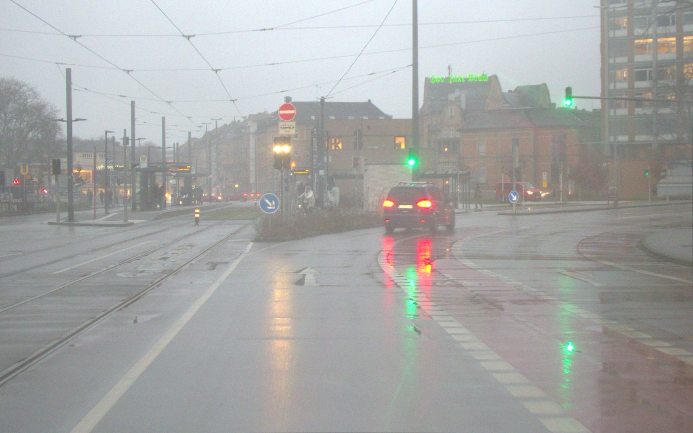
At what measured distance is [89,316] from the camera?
49.0ft

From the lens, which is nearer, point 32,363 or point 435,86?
point 32,363

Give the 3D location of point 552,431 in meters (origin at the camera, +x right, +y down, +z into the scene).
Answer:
(1.31, 1.37, 7.77)

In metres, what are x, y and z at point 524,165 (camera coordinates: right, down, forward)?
(9.31, -2.42, 63.66)

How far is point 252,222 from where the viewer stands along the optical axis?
1460 inches

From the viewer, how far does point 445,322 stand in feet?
47.5

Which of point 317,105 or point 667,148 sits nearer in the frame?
point 667,148

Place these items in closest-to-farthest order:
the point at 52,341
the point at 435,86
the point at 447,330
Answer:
the point at 52,341, the point at 447,330, the point at 435,86

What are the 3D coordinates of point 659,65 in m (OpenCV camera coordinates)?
(5.85, -2.71, 22.96)

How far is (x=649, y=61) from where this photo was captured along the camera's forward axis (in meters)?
23.0

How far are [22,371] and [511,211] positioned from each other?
178 feet

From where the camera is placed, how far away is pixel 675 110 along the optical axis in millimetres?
23049

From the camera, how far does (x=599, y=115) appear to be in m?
23.3

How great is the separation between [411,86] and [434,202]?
4283 millimetres

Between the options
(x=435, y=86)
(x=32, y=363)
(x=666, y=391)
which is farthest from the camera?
(x=435, y=86)

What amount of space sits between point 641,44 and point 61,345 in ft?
46.4

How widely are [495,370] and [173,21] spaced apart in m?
31.6

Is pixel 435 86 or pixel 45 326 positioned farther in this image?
pixel 435 86

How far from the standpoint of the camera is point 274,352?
3694 centimetres

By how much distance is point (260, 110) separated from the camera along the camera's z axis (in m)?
41.3

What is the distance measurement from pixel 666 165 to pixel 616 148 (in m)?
0.98

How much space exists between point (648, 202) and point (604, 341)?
11.0 meters

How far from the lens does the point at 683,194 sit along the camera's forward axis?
23.0m
